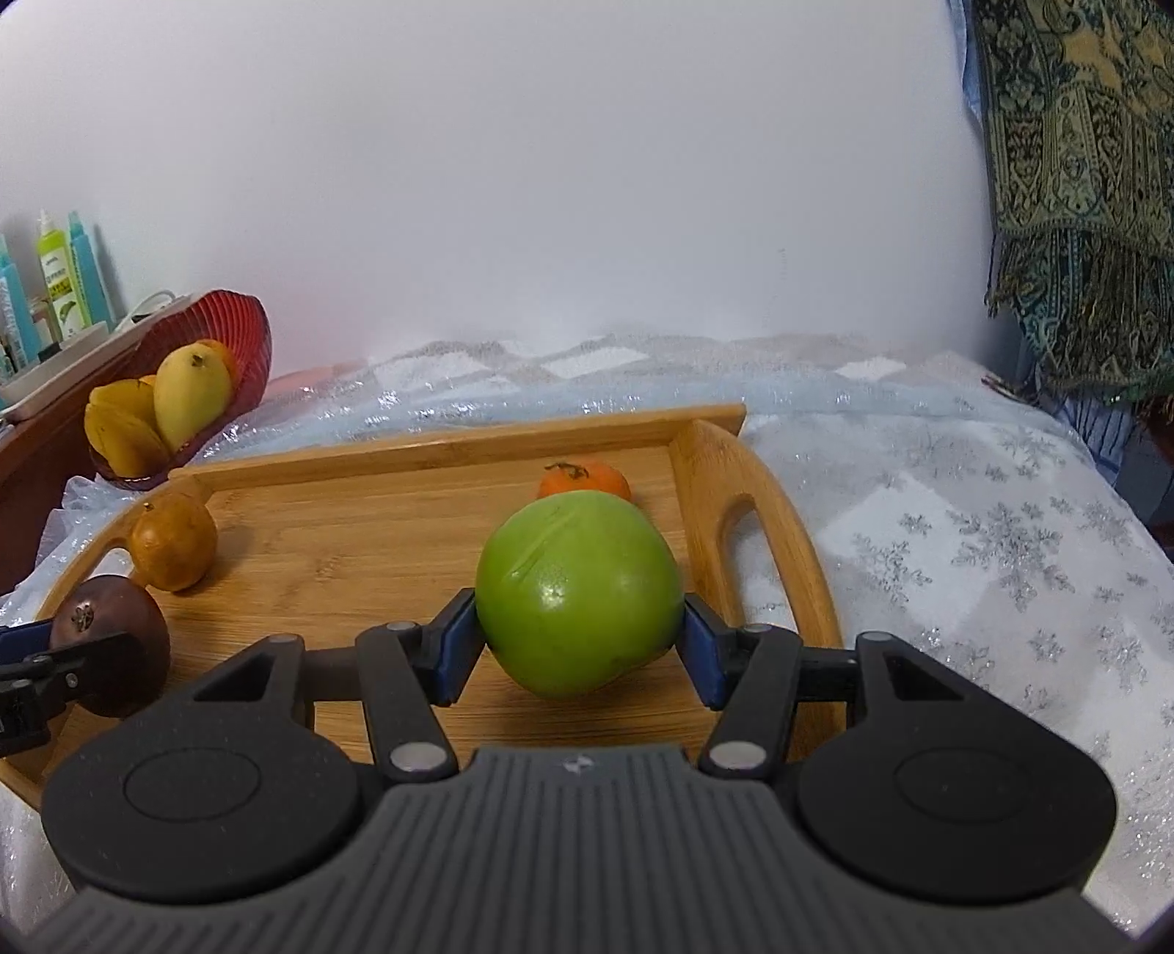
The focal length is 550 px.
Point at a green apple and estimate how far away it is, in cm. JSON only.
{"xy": [580, 597], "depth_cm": 11.5}
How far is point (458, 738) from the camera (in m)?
0.158
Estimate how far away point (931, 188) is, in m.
0.403
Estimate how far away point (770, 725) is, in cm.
6.5
